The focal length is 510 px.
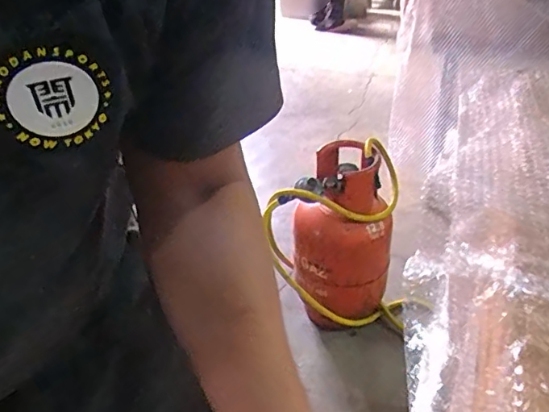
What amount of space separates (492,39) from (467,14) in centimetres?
10.9

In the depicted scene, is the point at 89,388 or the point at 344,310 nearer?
the point at 89,388

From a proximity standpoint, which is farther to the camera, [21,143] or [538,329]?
[538,329]

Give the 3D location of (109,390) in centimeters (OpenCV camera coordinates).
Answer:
(-17.2, 19.3, 54.6)

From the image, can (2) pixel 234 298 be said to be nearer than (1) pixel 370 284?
Yes

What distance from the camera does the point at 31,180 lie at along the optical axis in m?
0.26

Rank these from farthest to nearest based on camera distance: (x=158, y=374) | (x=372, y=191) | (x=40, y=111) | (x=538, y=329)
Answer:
(x=372, y=191)
(x=158, y=374)
(x=538, y=329)
(x=40, y=111)

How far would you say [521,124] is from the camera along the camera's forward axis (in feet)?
2.00

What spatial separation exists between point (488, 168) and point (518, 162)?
0.109ft

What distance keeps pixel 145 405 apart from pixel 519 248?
430 millimetres

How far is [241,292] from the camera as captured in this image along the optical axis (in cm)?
37.8

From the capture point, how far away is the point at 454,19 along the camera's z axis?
4.915ft

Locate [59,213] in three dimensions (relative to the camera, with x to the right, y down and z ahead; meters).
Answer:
(-0.118, 0.004, 0.291)

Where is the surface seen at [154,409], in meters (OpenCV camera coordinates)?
(-0.136, 0.231, 0.590)

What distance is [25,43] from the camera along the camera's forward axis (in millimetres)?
222

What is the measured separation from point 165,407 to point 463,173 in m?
0.43

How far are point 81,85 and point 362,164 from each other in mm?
1211

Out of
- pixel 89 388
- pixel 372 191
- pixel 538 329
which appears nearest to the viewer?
pixel 538 329

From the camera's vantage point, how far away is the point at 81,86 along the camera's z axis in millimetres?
244

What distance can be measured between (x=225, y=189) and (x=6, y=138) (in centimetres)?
18.0

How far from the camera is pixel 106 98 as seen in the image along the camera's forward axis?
254 millimetres

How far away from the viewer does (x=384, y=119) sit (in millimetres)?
2707

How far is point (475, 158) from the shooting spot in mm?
592
